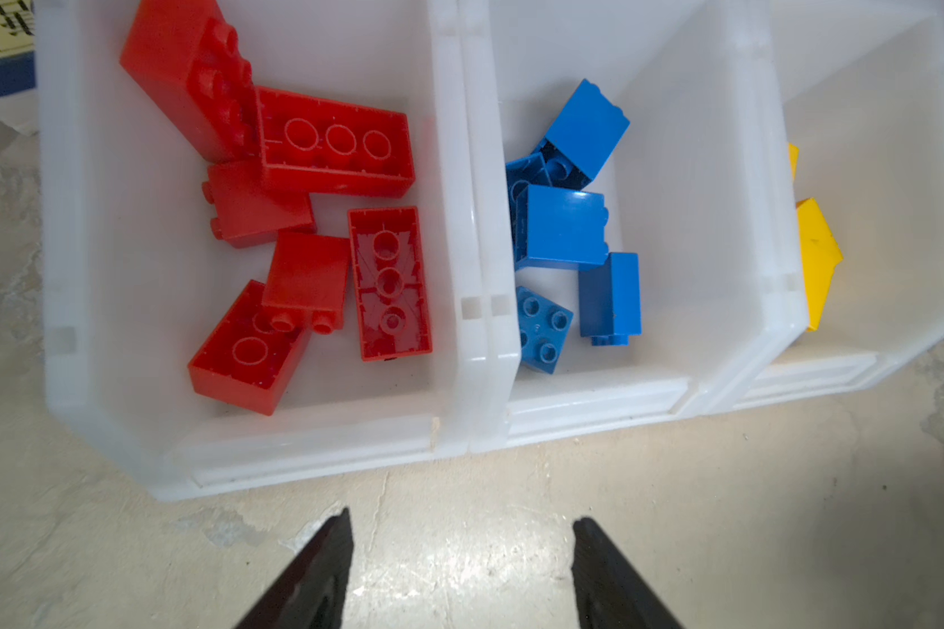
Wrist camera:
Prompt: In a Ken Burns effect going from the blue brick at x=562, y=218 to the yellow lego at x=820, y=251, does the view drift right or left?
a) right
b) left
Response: a

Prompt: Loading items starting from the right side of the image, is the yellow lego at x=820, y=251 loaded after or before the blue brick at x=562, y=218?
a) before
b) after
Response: a

